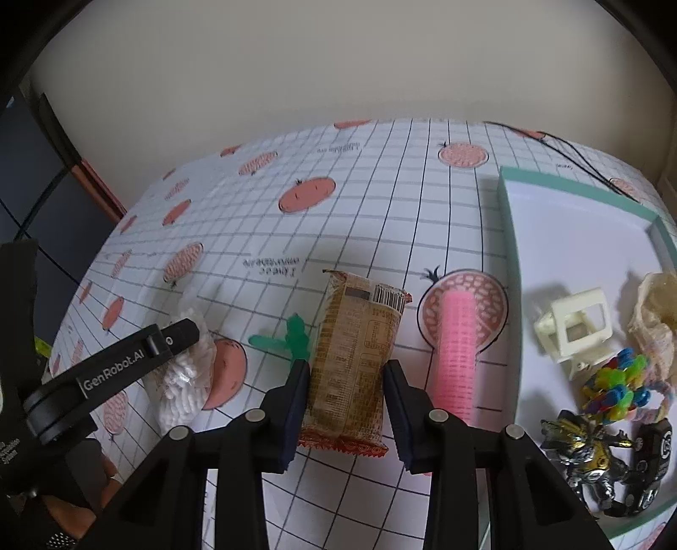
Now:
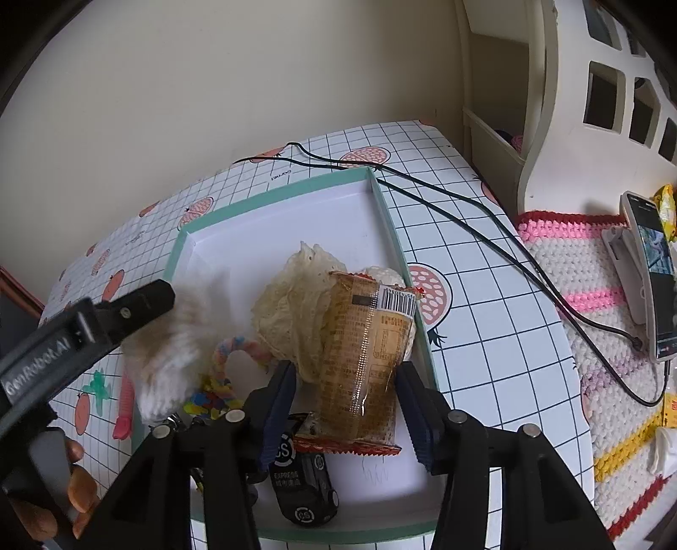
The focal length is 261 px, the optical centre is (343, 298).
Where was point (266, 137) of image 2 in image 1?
[519, 113]
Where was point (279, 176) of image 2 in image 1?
[563, 167]
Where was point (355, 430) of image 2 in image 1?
moved
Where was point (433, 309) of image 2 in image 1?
out of view
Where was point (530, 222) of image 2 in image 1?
out of view
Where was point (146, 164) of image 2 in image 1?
[360, 75]
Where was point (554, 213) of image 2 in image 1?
out of view
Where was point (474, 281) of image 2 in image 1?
out of view
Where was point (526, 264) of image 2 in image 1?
out of view
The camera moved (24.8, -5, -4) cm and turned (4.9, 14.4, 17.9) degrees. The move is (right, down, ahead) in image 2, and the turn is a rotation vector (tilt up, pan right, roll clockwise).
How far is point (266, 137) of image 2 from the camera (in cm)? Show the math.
Match in image 1: (519, 113)
Lens distortion: too large to triangulate
Depth by eye ≈ 39.0 cm
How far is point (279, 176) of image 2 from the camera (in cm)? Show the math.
Match in image 1: (563, 167)
Lens distortion: too large to triangulate
Depth by eye ≈ 32.3 cm
